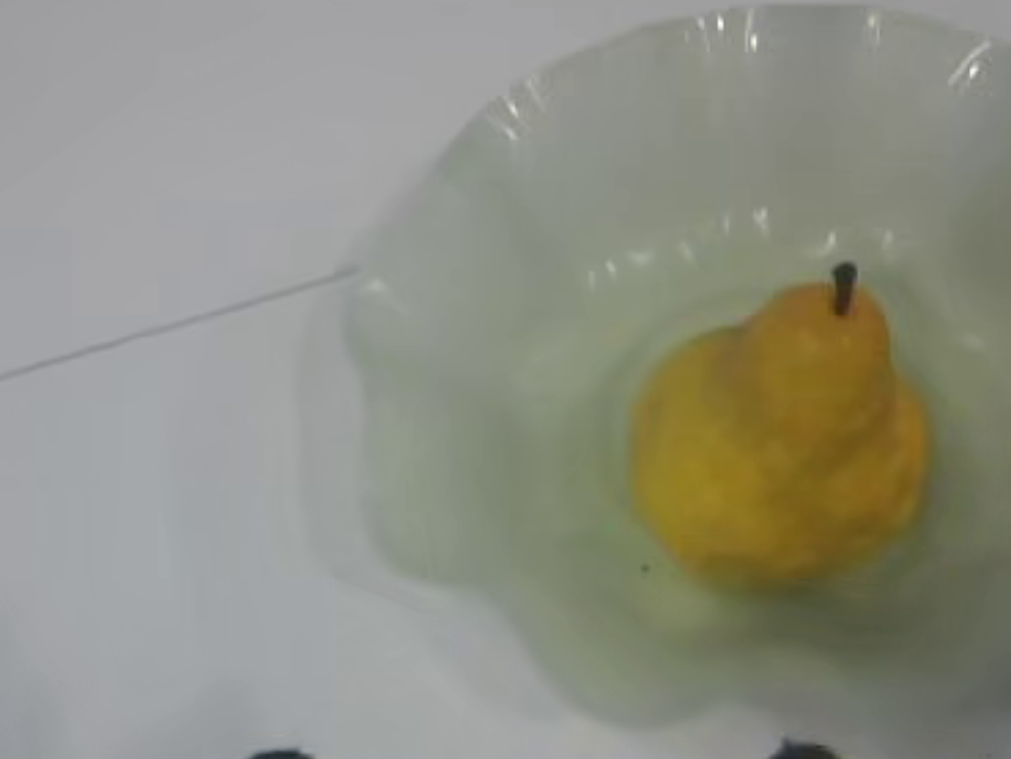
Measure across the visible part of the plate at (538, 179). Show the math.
Actual size ≈ 20.2 cm
Opposite edges: (775, 6), (788, 705)
Size in the image = √((788 - 775)² + (705 - 6)²) = 699 px
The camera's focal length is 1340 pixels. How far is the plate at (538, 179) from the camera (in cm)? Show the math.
Depth = focal length × actual size / size in the image = 1340 × 20.2 / 699 = 38.7 cm
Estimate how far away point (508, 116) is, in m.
0.40
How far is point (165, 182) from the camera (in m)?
0.48
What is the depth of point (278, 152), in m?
0.48
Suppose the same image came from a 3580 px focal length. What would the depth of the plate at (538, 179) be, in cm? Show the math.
Depth = focal length × actual size / size in the image = 3580 × 20.2 / 699 = 103.5 cm
